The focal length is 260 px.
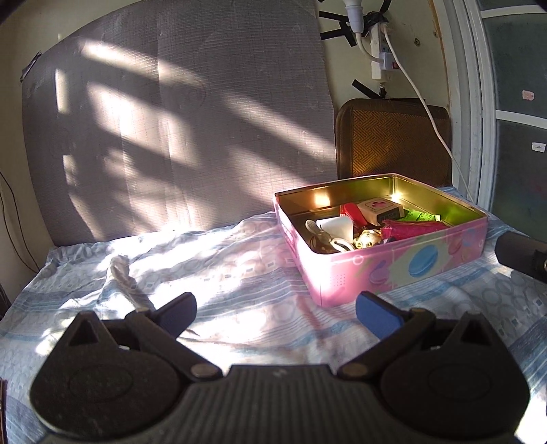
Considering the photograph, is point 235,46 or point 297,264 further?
point 235,46

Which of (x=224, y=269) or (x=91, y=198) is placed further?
(x=91, y=198)

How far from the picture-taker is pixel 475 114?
496mm

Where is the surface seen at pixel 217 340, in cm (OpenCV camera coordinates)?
(-7.1, 11.9, 26.6)

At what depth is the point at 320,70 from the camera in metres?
0.47

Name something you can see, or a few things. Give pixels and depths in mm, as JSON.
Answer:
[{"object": "magenta pouch", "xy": [414, 229], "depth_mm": 325}, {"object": "blue patterned sheet", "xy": [239, 273], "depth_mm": 389}, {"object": "pink tin", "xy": [393, 270], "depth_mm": 290}, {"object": "small white box", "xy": [379, 207], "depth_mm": 440}]

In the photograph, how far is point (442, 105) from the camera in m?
0.54

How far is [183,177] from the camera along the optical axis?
0.52m

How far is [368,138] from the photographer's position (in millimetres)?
531

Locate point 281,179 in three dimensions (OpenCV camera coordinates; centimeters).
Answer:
(0.3, -12.5, 56.1)

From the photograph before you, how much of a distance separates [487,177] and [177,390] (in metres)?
0.74

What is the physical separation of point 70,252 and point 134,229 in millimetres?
209

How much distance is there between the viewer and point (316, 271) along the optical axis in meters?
0.28

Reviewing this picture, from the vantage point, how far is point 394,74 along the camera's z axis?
1.623 feet

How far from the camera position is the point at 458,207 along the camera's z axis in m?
0.38

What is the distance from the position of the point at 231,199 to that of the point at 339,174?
0.25 m

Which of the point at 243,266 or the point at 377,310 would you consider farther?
the point at 243,266

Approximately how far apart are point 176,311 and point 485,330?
0.435 feet
